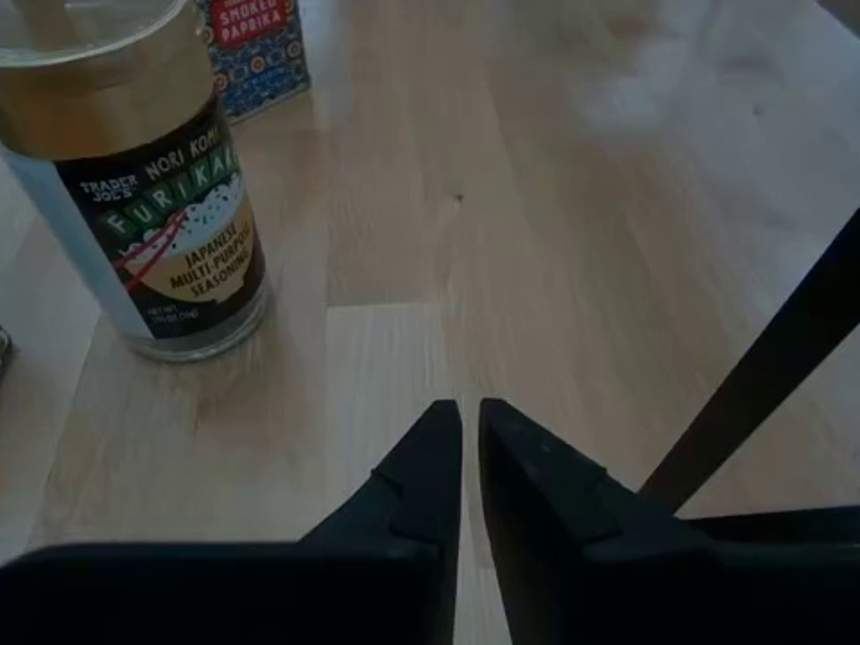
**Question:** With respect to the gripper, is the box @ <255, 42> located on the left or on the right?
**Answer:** left

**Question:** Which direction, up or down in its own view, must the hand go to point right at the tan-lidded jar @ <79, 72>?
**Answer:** up

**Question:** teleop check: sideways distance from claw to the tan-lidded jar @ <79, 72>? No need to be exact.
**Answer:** 9 centimetres to the left

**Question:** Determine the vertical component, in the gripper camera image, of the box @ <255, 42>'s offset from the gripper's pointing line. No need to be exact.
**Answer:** 9 centimetres up

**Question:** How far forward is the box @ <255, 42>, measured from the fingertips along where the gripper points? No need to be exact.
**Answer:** 22 centimetres

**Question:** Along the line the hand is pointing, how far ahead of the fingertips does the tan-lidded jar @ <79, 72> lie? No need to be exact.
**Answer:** 5 centimetres

